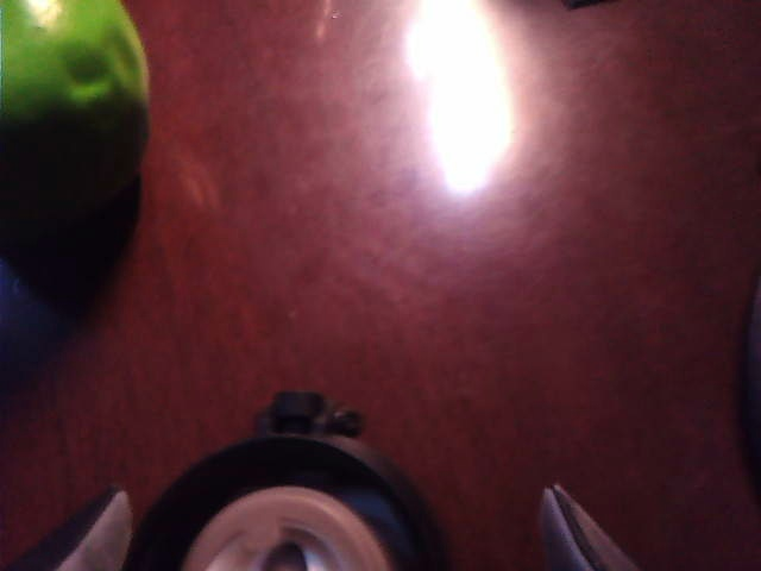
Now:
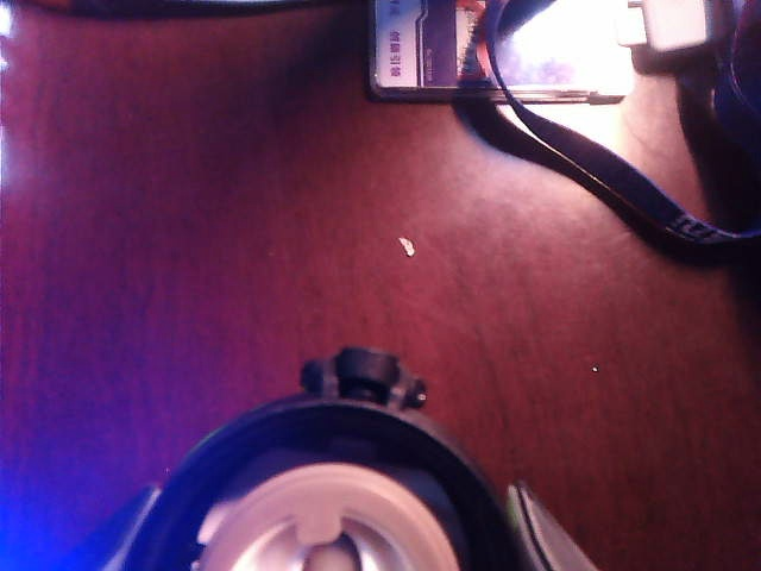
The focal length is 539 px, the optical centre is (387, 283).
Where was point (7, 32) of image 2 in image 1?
out of view
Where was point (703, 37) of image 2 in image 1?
out of view
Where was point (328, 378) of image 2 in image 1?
on the gripper
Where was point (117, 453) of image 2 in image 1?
out of view
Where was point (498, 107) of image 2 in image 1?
out of view
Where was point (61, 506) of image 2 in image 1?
out of view
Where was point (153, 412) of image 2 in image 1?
out of view
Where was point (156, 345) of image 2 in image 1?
out of view
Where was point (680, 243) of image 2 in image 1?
out of view
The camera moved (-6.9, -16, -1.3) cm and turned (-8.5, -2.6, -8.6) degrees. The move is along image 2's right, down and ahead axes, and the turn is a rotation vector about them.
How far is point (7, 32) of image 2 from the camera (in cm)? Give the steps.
Same point in image 1: out of view, so can't triangulate
Depth by eye ~ 21.7 cm
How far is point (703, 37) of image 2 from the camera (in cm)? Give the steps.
Same point in image 1: out of view, so can't triangulate
Depth by eye ~ 21.6 cm
